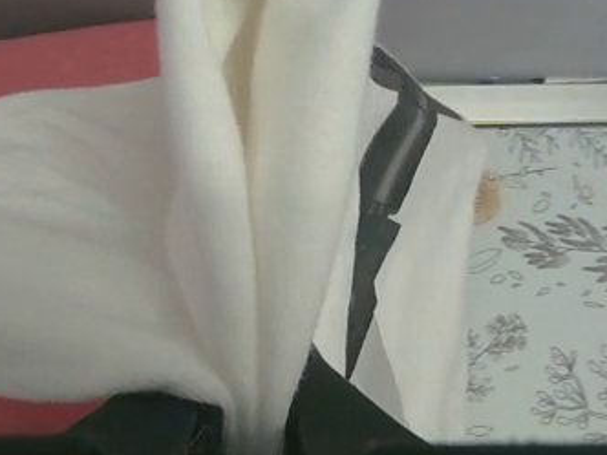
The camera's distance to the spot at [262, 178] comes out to 10.6 cm.
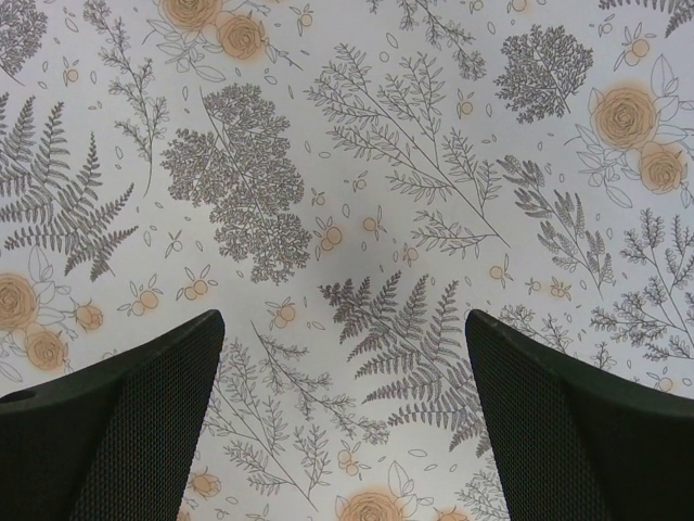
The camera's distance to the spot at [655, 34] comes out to 26.4 cm.
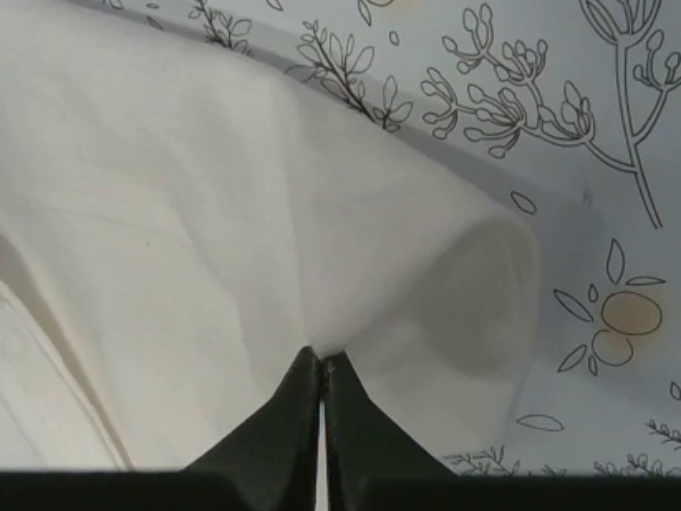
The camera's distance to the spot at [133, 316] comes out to 20.8 cm.
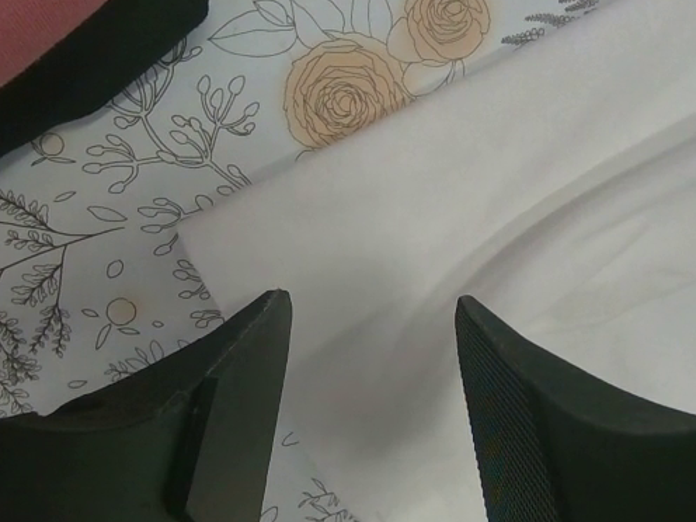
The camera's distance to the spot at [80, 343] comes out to 17.8 cm.
